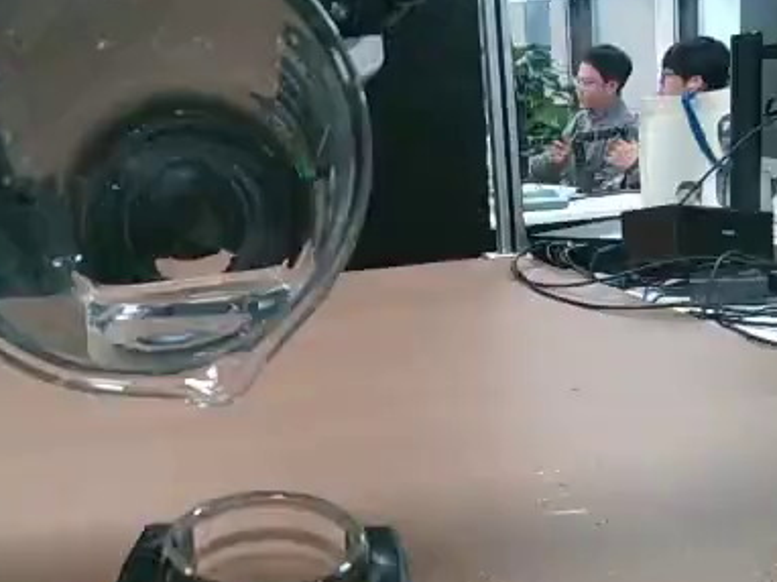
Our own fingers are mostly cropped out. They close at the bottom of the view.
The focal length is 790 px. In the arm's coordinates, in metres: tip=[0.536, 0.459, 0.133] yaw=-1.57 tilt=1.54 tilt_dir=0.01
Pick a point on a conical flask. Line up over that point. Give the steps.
Conical flask: at (271, 556)
Spot straight below the gripper: (274, 566)
Offset right in the image ≈ 0.000 m
Offset up in the image ≈ 0.001 m
Image right, in the arm's axes = (cos(yaw), sin(yaw)) = (cos(-1.57), sin(-1.57)) = (0.001, -1.000)
Image up, in the arm's axes = (-sin(yaw), cos(yaw)) = (1.000, 0.001)
Move = offset right × image right + offset up × image up = 0.000 × (0.001, -1.000) + 0.001 × (1.000, 0.001) = (0.001, 0.000) m
Goal = tip + move = (0.536, 0.459) + (0.001, 0.000) = (0.537, 0.459) m
Length of the move = √(0.001² + 0.000²) = 0.001 m
Lined up before moving (within 0.02 m)? 0.001 < 0.02, so yes
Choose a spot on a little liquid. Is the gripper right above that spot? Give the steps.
Little liquid: at (186, 318)
Spot straight below the gripper: (274, 566)
Offset right in the image ≈ -0.022 m
Offset up in the image ≈ 0.054 m
Image right, in the arm's axes = (cos(yaw), sin(yaw)) = (cos(-1.57), sin(-1.57)) = (0.001, -1.000)
Image up, in the arm's axes = (-sin(yaw), cos(yaw)) = (1.000, 0.001)
Move = offset right × image right + offset up × image up = -0.022 × (0.001, -1.000) + 0.054 × (1.000, 0.001) = (0.054, 0.022) m
Goal = tip + move = (0.536, 0.459) + (0.054, 0.022) = (0.590, 0.481) m
Length of the move = √(0.054² + 0.022²) = 0.058 m
Lined up (within 0.02 m)? 0.058 ≥ 0.02, so no
